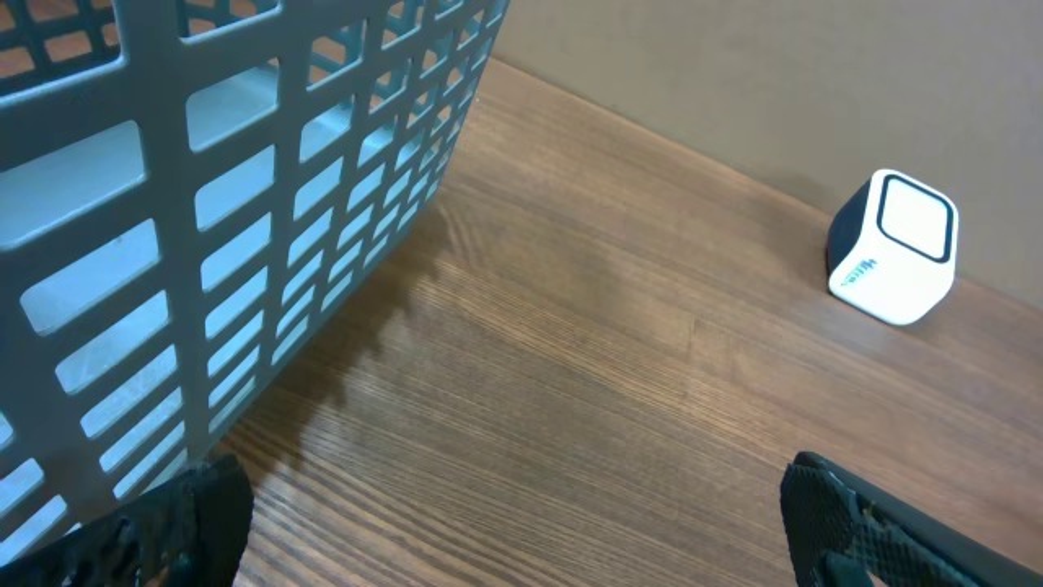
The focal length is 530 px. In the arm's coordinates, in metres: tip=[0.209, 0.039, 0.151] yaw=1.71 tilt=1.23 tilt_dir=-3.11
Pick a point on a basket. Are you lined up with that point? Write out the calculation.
Basket: pixel (230, 132)
Spot straight below the gripper: below the picture
Offset right in the picture ≈ -0.069 m
Offset up in the picture ≈ 0.061 m
Picture right, in the arm's axes = (cos(yaw), sin(yaw)) = (cos(1.71), sin(1.71)) = (-0.139, 0.990)
Picture up, in the arm's axes = (-sin(yaw), cos(yaw)) = (-0.990, -0.139)
Move = offset right × picture right + offset up × picture up = -0.069 × (-0.139, 0.990) + 0.061 × (-0.990, -0.139) = (-0.051, -0.077) m
Target = tip + move = (0.209, 0.039) + (-0.051, -0.077) = (0.158, -0.038) m
Distance to move = √((-0.051)² + (-0.077)²) = 0.092 m
Lined up (within 0.02 m)? 0.092 ≥ 0.02, so no
